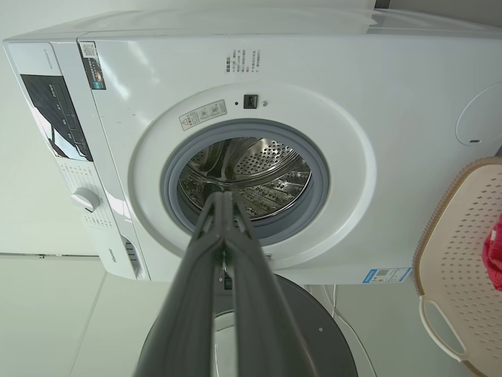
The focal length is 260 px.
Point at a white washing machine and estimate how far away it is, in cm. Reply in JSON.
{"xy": [316, 109], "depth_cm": 41.8}
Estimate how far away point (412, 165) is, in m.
0.464
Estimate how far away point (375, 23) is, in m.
0.427
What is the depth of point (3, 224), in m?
1.534
